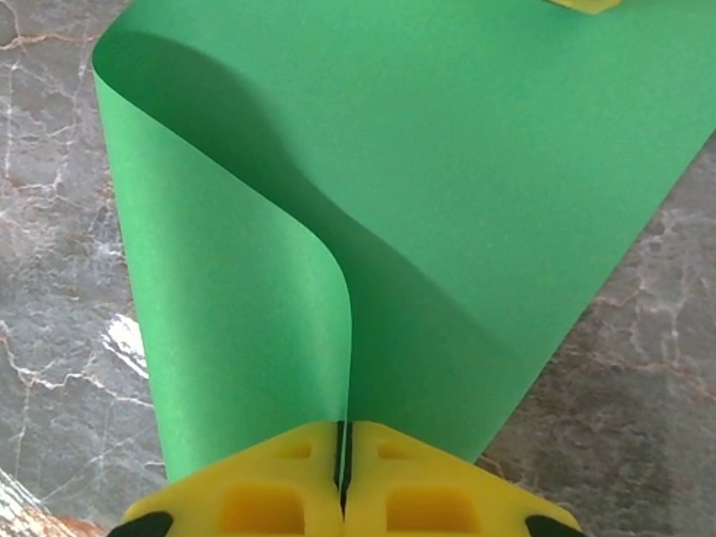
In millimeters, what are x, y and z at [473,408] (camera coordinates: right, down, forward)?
(19, 22, 93)

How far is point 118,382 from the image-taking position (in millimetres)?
111

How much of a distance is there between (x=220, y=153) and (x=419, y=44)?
0.040 meters

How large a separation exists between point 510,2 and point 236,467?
8.0 centimetres

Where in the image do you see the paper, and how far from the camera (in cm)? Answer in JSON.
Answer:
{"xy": [460, 169], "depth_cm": 9.1}

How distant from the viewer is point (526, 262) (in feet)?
0.294

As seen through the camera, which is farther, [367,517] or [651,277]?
[651,277]

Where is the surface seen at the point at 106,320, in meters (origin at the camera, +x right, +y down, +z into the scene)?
(-0.049, 0.010, 0.111)

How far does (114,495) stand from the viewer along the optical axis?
0.368ft

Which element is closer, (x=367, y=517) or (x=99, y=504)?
(x=367, y=517)

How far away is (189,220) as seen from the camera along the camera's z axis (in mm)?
99

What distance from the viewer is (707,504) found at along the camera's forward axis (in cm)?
8.8

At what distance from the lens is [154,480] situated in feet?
0.361

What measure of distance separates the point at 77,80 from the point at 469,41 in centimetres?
7.6

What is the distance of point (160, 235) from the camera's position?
3.96 inches

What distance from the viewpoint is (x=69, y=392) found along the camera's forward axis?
114 millimetres

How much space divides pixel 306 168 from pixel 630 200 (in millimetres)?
52

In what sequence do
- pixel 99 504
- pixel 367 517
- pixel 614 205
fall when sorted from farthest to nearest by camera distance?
pixel 99 504
pixel 614 205
pixel 367 517
